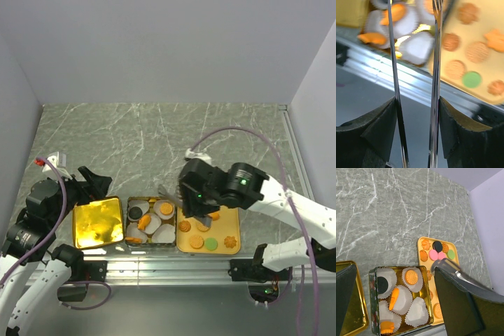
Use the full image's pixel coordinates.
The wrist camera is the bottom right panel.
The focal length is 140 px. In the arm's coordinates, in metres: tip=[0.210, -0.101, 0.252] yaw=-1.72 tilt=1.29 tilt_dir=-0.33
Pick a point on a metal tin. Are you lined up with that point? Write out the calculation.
Metal tin: pixel (372, 308)
Where the gripper would land if lowered straight down: (345, 288)
Offset right in the image ≈ 0.069 m
Offset up in the image ≈ -0.046 m
Image right, in the arm's axes = (cos(yaw), sin(yaw)) = (cos(-1.72), sin(-1.72)) = (-0.149, -0.989)
Image up, in the arm's axes = (-sin(yaw), cos(yaw)) = (0.989, -0.149)
Move = offset right × image right + offset up × image up = 0.069 × (-0.149, -0.989) + (-0.046) × (0.989, -0.149) = (-0.056, -0.061) m
Target = tip + move = (0.210, -0.101) + (-0.056, -0.061) = (0.154, -0.162) m
Distance to move = √((-0.056)² + (-0.061)²) = 0.083 m
Lined up (within 0.02 m)? 0.083 ≥ 0.02, so no
